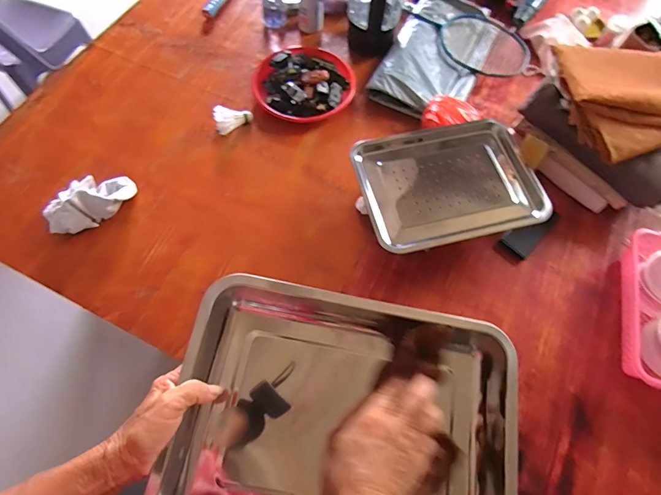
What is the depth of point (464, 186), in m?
0.778
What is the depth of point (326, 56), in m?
0.954
